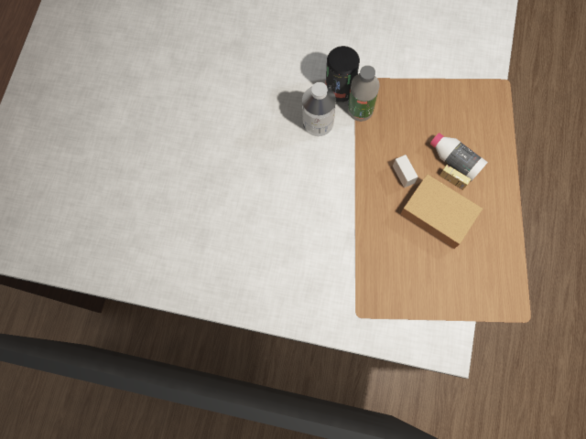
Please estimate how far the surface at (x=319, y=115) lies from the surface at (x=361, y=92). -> roughly 94 mm
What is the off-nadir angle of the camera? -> roughly 16 degrees
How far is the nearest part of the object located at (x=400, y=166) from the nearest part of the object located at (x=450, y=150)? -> roughly 63 mm
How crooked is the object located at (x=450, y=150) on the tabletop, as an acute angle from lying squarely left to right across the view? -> roughly 42 degrees
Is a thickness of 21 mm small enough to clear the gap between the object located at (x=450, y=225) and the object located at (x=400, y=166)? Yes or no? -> no
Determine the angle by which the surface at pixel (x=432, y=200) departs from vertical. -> roughly 90 degrees
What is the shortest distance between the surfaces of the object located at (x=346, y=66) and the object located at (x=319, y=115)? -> roughly 25 mm
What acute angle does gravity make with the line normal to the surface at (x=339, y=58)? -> roughly 0 degrees
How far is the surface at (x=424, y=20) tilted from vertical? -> roughly 90 degrees
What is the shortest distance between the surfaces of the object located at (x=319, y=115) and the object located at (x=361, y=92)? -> roughly 35 mm
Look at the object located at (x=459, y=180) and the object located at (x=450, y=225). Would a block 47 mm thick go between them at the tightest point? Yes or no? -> no
